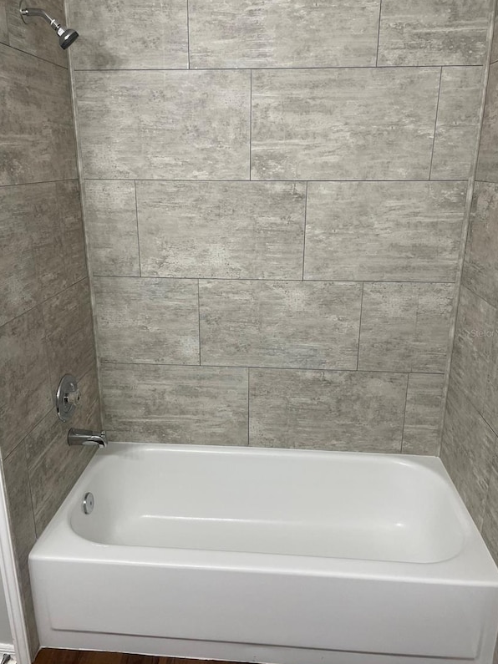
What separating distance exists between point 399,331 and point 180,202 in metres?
1.04

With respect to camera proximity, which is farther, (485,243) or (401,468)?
(401,468)

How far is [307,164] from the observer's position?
207 centimetres

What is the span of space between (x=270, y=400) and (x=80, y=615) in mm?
1088

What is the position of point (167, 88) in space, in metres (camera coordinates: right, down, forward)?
(-0.31, -0.93, 2.04)

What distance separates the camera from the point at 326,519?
241 centimetres

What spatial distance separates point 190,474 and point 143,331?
69cm

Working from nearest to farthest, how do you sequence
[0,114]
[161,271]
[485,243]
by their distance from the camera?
1. [0,114]
2. [485,243]
3. [161,271]

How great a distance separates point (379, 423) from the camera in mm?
2357

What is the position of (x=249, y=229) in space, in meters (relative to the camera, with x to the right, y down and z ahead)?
(0.00, -0.42, 2.17)

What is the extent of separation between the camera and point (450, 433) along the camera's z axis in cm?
222

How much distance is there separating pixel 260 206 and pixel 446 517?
4.68ft

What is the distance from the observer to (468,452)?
201 centimetres

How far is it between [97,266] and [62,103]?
636 millimetres

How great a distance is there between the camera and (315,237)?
2.15 meters

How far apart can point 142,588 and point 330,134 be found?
5.74ft

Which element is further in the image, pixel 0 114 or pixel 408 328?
pixel 408 328

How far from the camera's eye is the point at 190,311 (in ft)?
7.48

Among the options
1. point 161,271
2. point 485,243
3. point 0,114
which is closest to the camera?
point 0,114

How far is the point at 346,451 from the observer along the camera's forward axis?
2.41 m

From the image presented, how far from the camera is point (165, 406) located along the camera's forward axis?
2421mm

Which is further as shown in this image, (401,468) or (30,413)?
(401,468)

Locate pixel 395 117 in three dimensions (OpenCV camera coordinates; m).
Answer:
(0.55, -0.80, 2.00)
